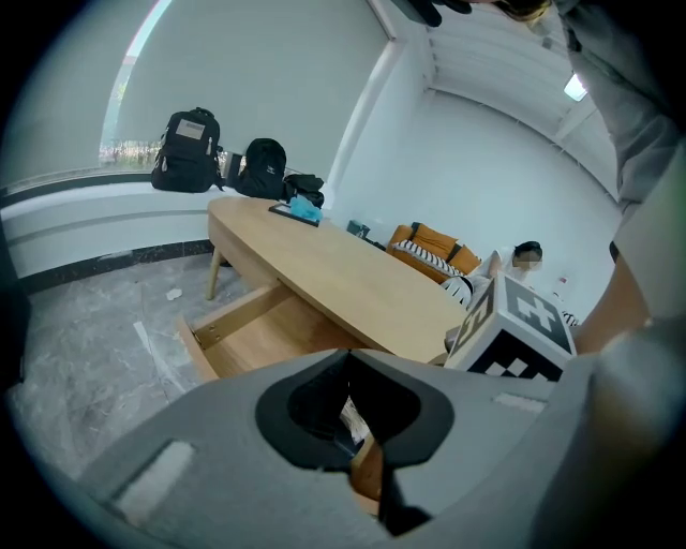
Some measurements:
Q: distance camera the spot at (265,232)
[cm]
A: 39.7 centimeters
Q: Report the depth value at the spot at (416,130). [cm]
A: 186.3 centimeters
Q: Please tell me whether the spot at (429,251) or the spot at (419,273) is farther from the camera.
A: the spot at (429,251)
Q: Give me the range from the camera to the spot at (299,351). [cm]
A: 28.2 centimeters
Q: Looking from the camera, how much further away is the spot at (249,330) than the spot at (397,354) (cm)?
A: 5.8 centimeters
